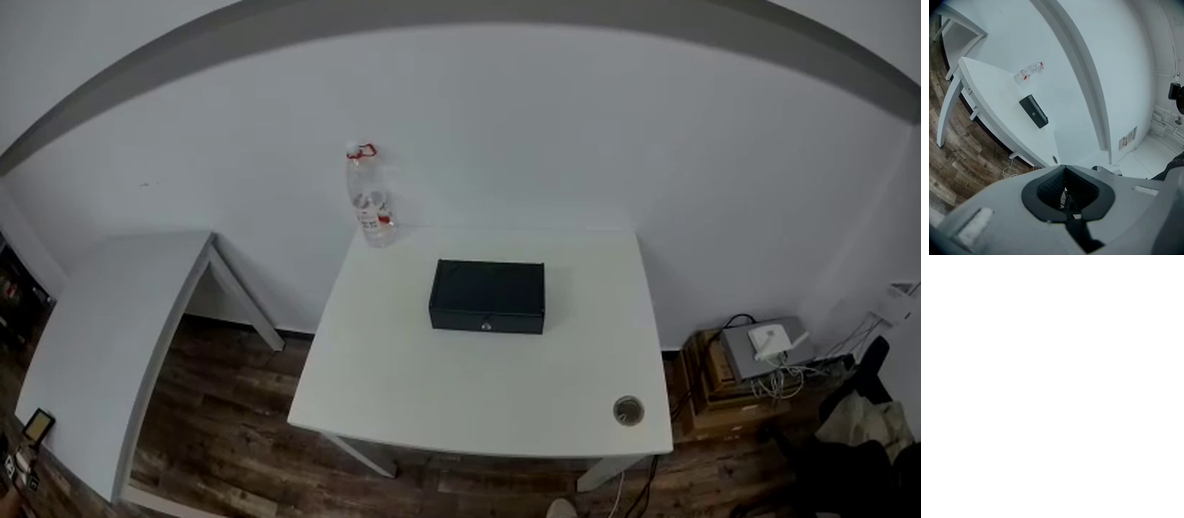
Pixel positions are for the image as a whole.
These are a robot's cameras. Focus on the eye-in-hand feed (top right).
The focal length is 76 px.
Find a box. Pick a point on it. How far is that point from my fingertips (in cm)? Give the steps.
Where the fingertips would meet: pixel (1068, 164), depth ≈ 11.0 cm
Box: pixel (1033, 110), depth ≈ 48.1 cm
Forward = object depth - fingertip depth = 48.1 - 11.0 = 37.1 cm
Right of the fingertips ≈ -20.1 cm
Down from the fingertips ≈ -17.3 cm
Distance = sqrt(forward^2 + right^2 + down^2) = sqrt(37.1^2 + (-20.1)^2 + (-17.3)^2) = 45.6 cm
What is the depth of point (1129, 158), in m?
1.54
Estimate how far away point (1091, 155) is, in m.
1.41
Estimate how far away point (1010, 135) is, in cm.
24.9
